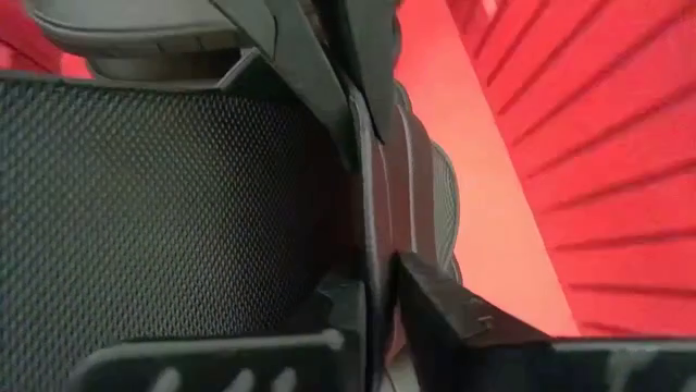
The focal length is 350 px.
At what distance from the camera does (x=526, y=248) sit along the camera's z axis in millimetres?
308

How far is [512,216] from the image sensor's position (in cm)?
31.4

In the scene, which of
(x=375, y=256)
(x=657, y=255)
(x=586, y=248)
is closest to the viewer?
(x=375, y=256)

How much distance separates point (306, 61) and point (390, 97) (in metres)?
0.03

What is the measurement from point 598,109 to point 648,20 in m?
0.05

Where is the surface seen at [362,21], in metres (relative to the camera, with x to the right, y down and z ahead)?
(0.003, -0.045, 0.089)

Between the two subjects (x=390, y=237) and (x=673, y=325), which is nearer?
(x=390, y=237)

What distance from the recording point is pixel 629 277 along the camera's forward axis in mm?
220

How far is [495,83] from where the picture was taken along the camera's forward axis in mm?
314

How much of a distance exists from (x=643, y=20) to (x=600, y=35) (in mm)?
25

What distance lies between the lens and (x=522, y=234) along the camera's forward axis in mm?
311

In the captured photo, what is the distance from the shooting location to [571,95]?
228mm

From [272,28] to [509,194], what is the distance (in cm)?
28.7

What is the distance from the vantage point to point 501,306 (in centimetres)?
29.9

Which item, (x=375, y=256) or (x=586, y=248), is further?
(x=586, y=248)

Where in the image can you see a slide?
(152, 207)

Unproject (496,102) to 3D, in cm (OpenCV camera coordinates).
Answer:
(13.3, -8.8, 32.1)

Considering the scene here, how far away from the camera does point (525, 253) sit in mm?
307
